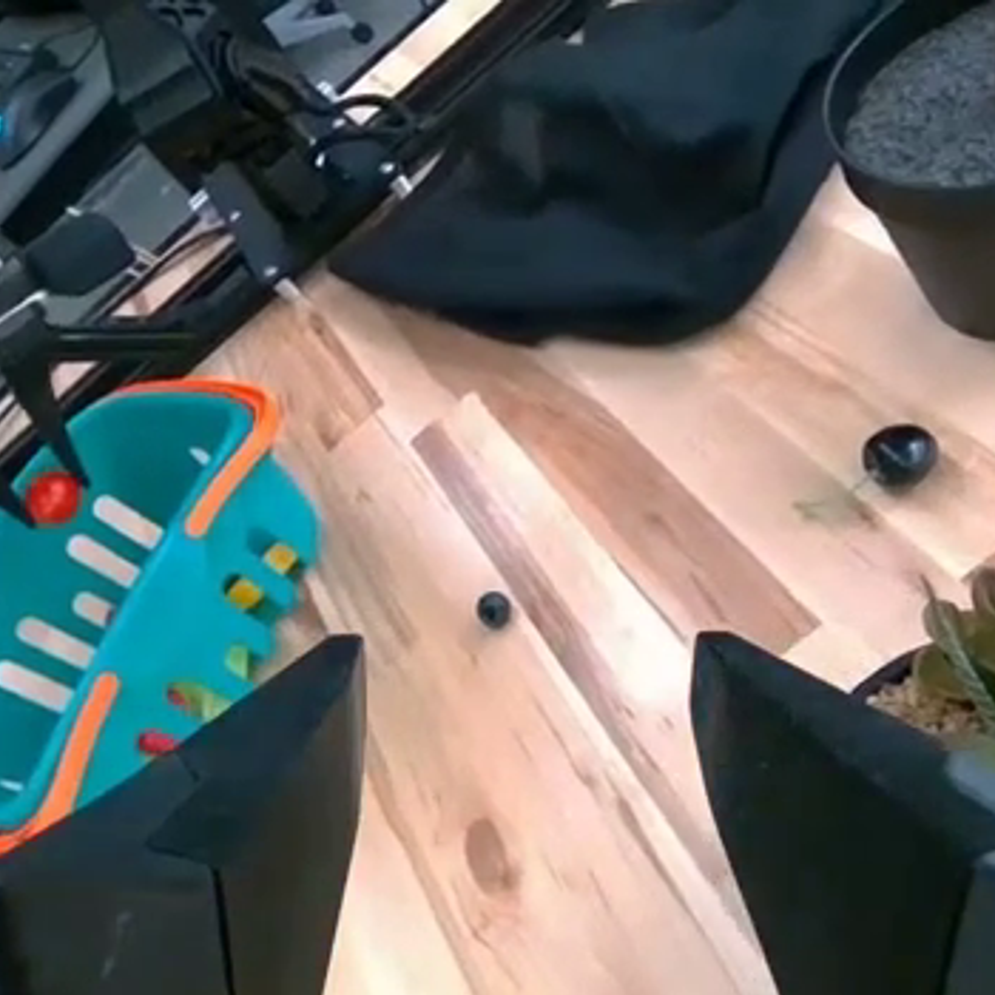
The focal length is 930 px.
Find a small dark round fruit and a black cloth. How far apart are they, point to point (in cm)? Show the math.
Small dark round fruit: at (899, 453), depth ≈ 33.5 cm
Black cloth: at (601, 214), depth ≈ 48.6 cm
Difference in the image plane ≈ 16.0 cm
Depth difference = 48.6 - 33.5 = 15.1 cm
Straight-line distance = √(difference in the image plane² + depth difference²) = √(16.0² + 15.1²) = 22.0 cm
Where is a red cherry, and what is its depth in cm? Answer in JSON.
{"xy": [52, 496], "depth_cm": 48.3}
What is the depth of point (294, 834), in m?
0.075
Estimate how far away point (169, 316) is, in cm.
66.5
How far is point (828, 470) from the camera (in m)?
0.367
